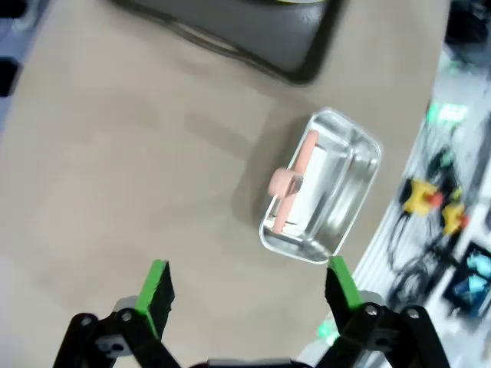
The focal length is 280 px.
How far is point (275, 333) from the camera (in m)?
0.447
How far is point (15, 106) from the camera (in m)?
0.253
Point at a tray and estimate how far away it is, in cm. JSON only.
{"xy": [340, 174], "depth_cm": 39.7}
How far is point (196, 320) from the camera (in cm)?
39.6
